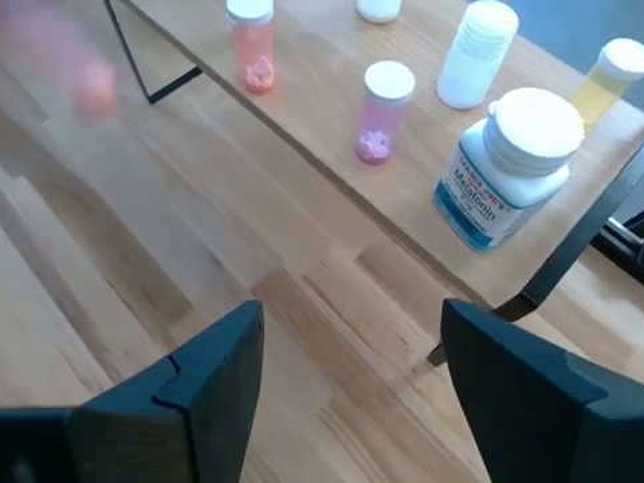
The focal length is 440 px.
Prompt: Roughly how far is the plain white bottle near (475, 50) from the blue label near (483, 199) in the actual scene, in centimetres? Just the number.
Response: 10.1

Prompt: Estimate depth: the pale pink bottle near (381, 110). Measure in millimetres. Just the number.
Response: 232

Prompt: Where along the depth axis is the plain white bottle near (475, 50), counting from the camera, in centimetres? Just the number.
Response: 25.8

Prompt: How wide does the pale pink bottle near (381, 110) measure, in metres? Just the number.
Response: 0.024

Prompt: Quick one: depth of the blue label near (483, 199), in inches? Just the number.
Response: 8.6

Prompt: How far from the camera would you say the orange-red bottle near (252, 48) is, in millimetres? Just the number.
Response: 269

